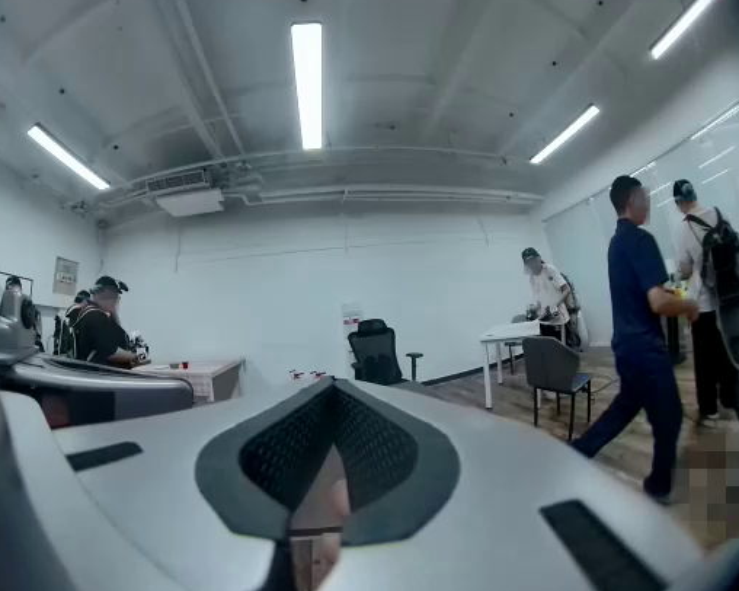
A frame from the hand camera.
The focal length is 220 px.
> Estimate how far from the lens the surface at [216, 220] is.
Roughly 2.95 metres.
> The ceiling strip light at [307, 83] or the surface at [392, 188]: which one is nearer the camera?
The ceiling strip light at [307, 83] is nearer the lens.
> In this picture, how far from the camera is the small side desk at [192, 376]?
Roughly 1.73 metres.
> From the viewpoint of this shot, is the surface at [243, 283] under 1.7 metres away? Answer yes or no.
No.
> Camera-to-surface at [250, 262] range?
About 3.00 metres.
